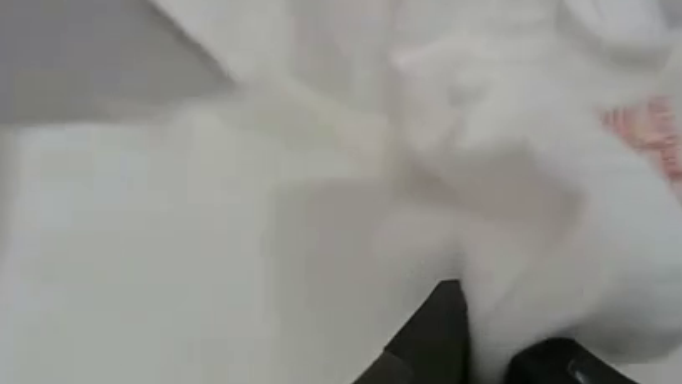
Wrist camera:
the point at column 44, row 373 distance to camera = 210 mm
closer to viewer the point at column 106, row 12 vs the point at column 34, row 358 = The point at column 34, row 358
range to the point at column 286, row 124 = 266 mm
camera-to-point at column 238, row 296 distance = 229 mm
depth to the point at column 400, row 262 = 239 mm
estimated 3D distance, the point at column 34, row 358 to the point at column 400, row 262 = 143 mm
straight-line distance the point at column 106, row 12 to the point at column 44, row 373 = 171 mm
